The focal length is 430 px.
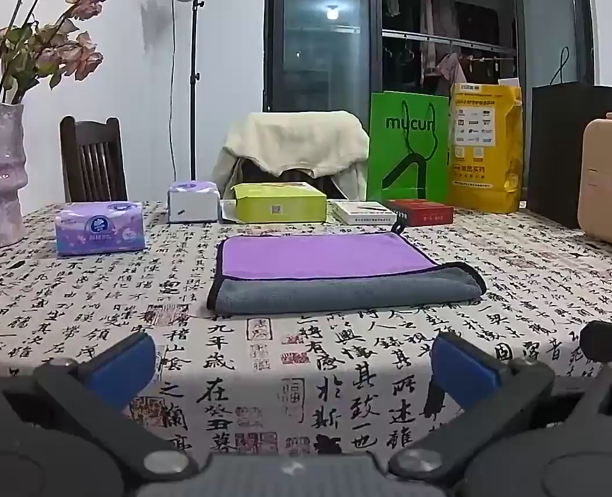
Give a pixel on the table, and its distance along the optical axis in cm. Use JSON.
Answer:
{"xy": [7, 307], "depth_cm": 38.4}

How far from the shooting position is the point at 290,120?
1.74 m

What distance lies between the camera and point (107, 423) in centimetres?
6.7

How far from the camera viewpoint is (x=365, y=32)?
2297mm

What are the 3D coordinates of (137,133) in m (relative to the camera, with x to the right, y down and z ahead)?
(-0.744, -0.507, 1.767)

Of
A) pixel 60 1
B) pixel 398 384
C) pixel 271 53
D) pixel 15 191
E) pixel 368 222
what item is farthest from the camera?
pixel 271 53

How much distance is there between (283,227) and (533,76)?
253.7 cm

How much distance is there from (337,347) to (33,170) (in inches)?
35.84

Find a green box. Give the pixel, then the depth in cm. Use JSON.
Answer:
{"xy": [280, 203], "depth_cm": 80.5}

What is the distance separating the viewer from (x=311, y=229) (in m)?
0.77

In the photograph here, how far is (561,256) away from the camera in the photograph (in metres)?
0.62

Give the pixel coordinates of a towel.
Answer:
(332, 269)

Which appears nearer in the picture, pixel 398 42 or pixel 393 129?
pixel 393 129

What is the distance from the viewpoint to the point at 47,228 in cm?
72.8

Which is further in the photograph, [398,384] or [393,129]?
[393,129]

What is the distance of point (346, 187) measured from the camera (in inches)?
70.86

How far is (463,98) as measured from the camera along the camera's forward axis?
3.041 feet

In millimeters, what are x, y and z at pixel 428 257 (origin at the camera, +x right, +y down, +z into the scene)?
(171, 14, 588)

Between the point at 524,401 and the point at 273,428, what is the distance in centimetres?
28.2

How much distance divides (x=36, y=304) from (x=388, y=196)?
75.7 centimetres
